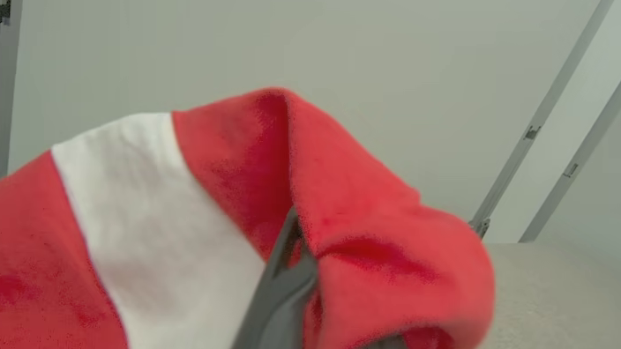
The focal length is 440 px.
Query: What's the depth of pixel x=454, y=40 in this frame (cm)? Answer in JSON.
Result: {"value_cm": 79.1}
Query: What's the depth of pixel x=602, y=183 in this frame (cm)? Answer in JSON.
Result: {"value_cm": 92.1}
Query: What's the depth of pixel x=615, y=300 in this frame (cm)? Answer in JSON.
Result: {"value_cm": 58.6}
